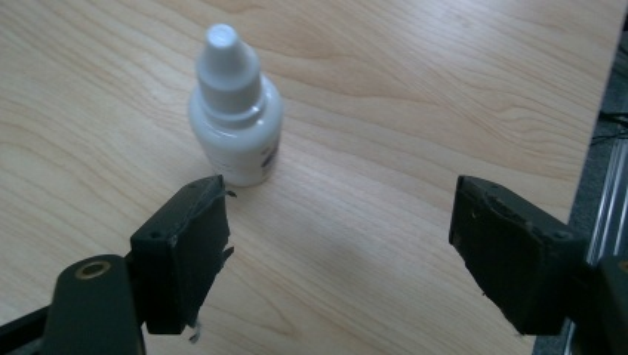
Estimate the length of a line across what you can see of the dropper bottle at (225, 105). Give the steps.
Real size ≈ 2.8 cm
Edge pixels: (190, 105), (280, 105)
Apparent size = 280 − 190 = 90 px
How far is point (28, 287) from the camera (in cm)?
12.3
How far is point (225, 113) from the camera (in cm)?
8.9
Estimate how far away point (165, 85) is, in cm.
15.3
